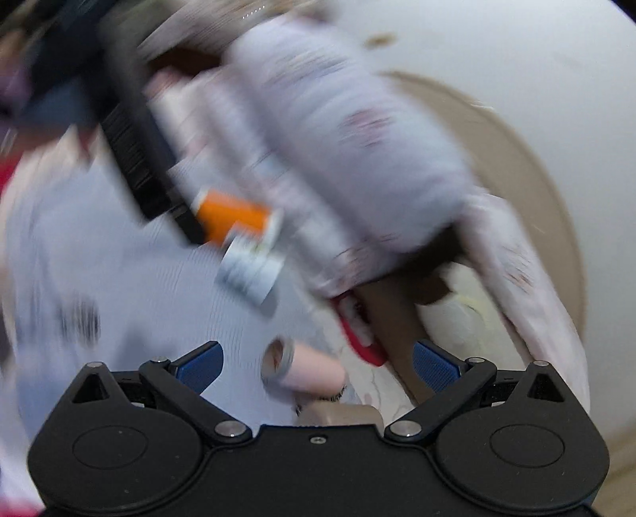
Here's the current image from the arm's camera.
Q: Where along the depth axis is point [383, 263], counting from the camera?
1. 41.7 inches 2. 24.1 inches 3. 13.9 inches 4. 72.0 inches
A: 2
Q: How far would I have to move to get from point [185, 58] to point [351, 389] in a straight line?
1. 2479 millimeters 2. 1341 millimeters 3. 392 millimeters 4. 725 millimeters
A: 2
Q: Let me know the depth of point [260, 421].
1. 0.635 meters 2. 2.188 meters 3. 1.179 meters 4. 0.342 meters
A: 4
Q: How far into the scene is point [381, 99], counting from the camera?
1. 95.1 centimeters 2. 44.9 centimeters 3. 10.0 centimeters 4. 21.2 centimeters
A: 2
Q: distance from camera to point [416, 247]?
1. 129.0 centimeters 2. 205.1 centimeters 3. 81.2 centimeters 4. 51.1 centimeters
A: 4
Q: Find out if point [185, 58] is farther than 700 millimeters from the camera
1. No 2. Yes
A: 2
